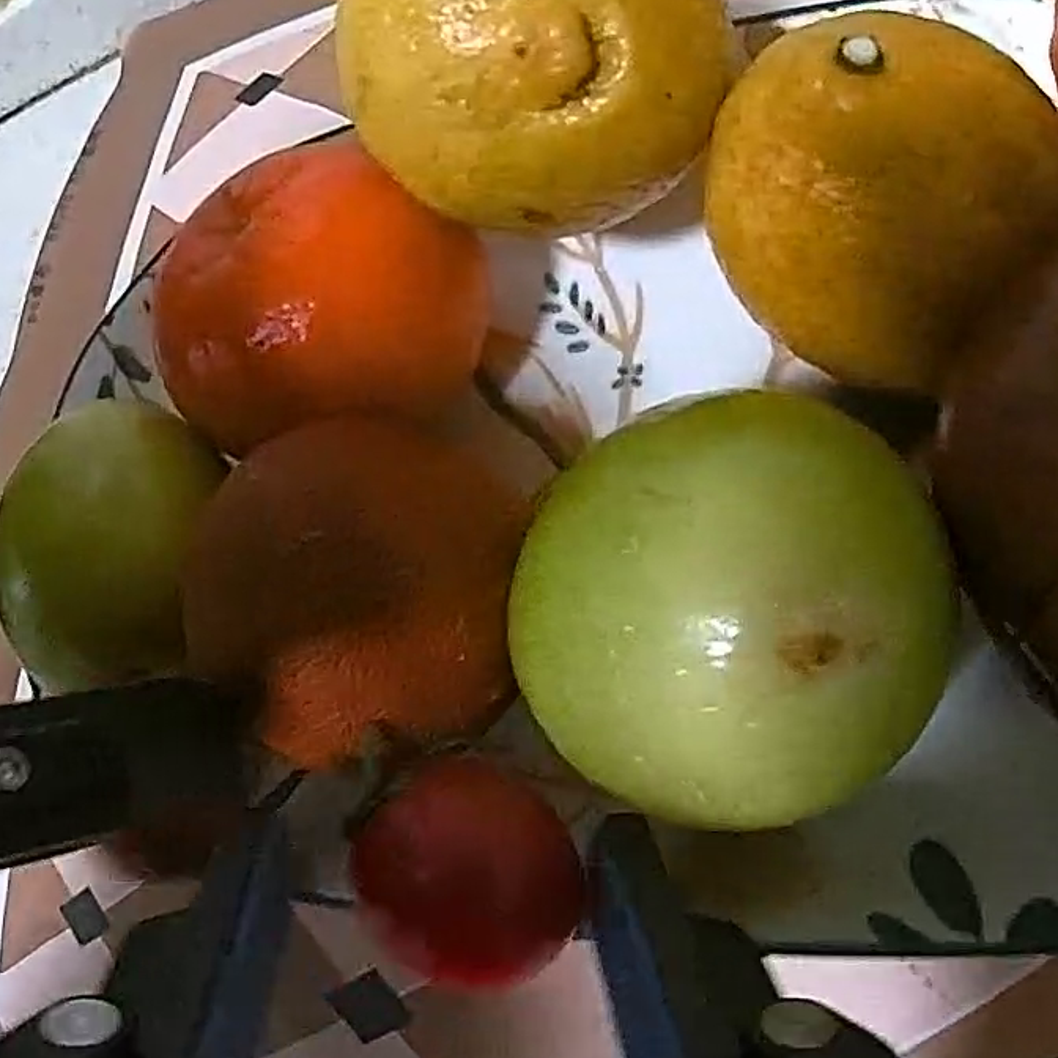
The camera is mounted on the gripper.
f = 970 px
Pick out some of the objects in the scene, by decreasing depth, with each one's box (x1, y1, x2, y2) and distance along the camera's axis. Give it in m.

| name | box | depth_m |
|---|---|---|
| orange fruit | [153, 137, 490, 455] | 0.150 |
| orange fruit | [183, 416, 529, 768] | 0.130 |
| green fruit | [510, 392, 957, 830] | 0.093 |

